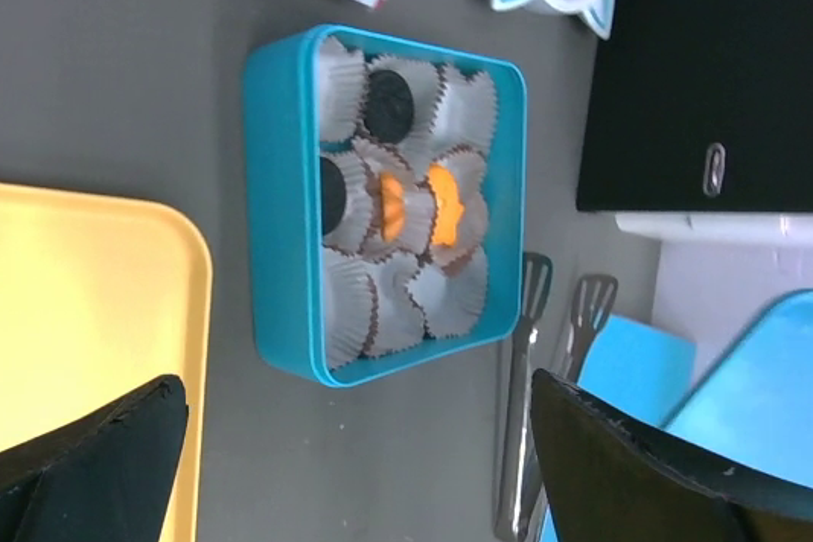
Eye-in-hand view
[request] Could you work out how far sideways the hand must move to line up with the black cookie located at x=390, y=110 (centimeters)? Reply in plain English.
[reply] Lining my fingers up with the black cookie located at x=390, y=110 takes a sideways move of 2.0 cm to the right.
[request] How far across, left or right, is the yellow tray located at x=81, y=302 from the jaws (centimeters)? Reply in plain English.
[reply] Taken left-right from the claw, the yellow tray located at x=81, y=302 is located 12.7 cm to the left.
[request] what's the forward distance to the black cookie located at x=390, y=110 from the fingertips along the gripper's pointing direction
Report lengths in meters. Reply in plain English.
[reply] The approach-axis offset between the TCP and the black cookie located at x=390, y=110 is 0.251 m.
